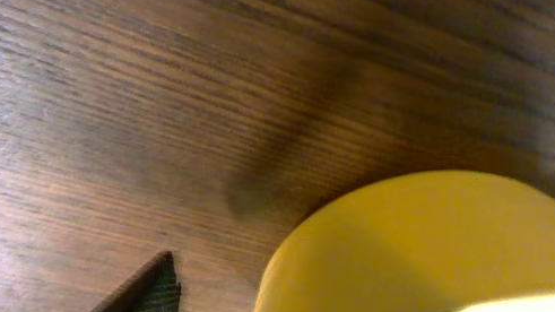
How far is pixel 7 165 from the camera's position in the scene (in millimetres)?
94

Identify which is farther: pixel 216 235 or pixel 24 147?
pixel 216 235

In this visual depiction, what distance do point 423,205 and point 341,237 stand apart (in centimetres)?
2.0

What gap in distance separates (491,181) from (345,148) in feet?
0.129

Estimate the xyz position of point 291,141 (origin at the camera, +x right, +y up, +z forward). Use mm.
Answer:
(3, 4, 96)

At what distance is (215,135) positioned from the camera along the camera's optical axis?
0.093 m

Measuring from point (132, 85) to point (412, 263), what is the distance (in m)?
0.072

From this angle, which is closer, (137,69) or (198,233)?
(137,69)

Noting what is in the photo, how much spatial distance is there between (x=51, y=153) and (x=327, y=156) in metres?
0.073

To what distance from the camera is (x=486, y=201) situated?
8.6cm

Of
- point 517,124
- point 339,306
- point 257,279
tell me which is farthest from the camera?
point 257,279

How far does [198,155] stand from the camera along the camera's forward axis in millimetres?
97

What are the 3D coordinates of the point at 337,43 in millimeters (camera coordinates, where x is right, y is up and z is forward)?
(13, 25, 82)

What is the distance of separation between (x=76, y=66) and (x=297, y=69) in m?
0.050

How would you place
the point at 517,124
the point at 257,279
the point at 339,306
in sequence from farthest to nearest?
1. the point at 257,279
2. the point at 517,124
3. the point at 339,306

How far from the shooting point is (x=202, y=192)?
0.104 m

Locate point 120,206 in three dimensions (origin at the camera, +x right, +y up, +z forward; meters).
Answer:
(-0.046, -0.014, 0.105)

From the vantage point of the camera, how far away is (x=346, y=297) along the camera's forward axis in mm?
74

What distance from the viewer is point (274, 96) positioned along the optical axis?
0.290 feet

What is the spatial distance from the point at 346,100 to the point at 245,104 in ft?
0.081

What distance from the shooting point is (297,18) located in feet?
0.256

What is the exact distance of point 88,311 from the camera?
0.134 m
